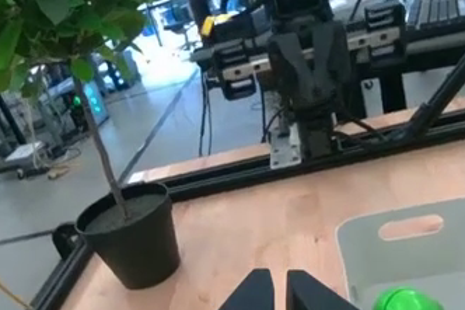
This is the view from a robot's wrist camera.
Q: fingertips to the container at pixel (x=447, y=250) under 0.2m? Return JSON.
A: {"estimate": false}
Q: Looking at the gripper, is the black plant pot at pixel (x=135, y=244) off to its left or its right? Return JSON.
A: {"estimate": "left"}
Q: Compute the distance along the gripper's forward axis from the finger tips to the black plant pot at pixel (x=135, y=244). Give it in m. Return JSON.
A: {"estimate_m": 0.380}
